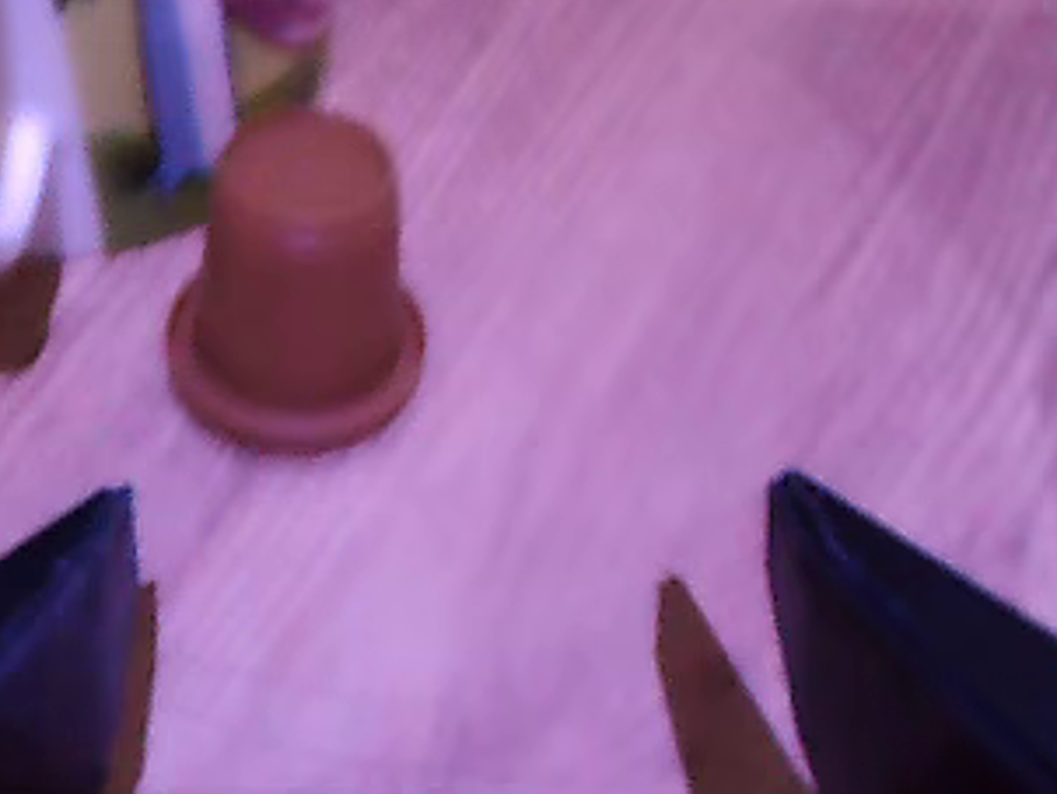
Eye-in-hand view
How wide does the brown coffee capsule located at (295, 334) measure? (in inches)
0.9 inches
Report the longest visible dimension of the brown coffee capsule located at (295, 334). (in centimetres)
3.7 centimetres
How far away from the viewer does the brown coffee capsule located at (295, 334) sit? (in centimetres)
16.6 centimetres
